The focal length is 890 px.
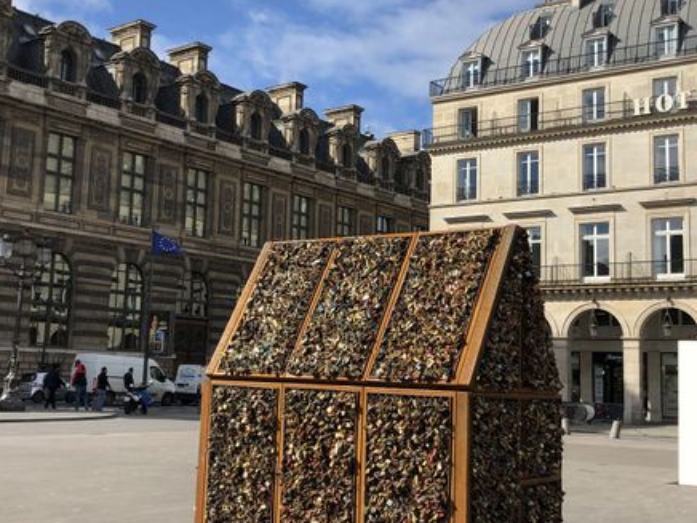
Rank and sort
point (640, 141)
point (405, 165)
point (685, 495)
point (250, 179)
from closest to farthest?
point (685, 495), point (640, 141), point (250, 179), point (405, 165)

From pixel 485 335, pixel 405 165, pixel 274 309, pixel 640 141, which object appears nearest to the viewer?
pixel 485 335

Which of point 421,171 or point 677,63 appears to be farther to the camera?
point 421,171

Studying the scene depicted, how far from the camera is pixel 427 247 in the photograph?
7922 millimetres

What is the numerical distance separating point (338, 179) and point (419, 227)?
408 inches

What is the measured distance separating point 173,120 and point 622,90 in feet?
80.8

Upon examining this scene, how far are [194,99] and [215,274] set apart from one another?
10311mm

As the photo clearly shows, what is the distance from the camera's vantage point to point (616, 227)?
134 ft

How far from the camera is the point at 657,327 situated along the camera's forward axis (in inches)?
1662

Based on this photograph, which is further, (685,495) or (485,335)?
(685,495)

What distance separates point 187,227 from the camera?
5139 cm

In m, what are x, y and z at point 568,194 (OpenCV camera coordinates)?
(10.44, -3.19, 42.37)

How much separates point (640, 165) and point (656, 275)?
514 cm

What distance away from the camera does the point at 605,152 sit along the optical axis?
137 ft

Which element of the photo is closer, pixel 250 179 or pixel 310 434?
pixel 310 434

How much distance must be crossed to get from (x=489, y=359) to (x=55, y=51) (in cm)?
4219

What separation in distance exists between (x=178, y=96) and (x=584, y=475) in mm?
40837

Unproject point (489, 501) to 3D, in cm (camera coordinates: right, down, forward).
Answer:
(108, 184, 685)

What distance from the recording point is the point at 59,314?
4409 centimetres

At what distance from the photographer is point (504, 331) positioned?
24.3 ft

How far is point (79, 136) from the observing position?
45.6 metres

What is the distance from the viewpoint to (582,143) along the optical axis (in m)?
42.4

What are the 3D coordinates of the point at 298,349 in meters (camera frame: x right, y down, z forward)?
(-0.45, 0.78, 7.92)
